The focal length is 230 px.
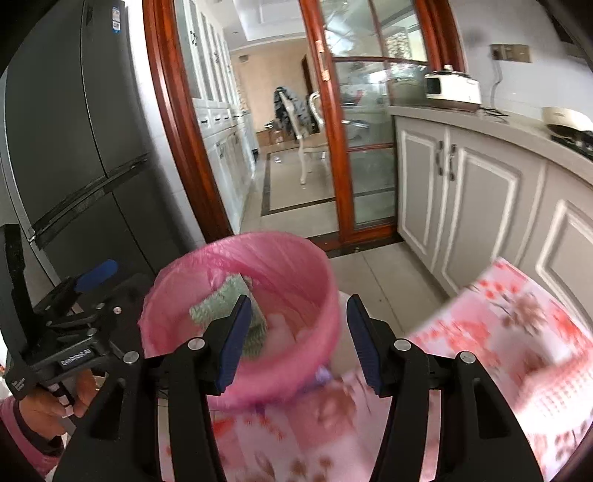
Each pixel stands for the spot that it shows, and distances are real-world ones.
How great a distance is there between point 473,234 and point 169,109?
1.299 m

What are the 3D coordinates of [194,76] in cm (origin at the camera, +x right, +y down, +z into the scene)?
(-68.4, -110.0, 108.2)

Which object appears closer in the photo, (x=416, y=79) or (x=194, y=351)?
(x=194, y=351)

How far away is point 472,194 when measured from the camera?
0.545 meters

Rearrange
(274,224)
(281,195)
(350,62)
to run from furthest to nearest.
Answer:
(281,195), (274,224), (350,62)

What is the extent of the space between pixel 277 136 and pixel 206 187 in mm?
4487

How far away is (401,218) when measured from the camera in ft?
3.716

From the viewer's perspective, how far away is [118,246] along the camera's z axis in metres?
0.573

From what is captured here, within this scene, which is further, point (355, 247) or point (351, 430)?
point (355, 247)

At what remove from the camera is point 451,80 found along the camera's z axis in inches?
23.96

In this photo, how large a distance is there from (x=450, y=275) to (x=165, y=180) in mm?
1341

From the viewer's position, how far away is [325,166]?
9.614 feet

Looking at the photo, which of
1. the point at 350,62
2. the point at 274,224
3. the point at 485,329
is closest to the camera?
the point at 485,329

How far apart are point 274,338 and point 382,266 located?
1.012 metres

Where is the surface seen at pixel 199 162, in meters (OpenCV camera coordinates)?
(-0.496, -0.413, 1.016)

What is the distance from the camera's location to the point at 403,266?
45.10 inches

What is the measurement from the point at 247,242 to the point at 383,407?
0.283 meters

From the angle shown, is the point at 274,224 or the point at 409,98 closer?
the point at 409,98

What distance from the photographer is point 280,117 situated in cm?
220.8

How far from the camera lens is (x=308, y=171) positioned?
271.1 cm

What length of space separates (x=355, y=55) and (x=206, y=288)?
121.4cm

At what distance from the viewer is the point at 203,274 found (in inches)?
13.04

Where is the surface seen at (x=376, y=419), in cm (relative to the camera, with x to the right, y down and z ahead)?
(7.3, 16.4, 15.9)
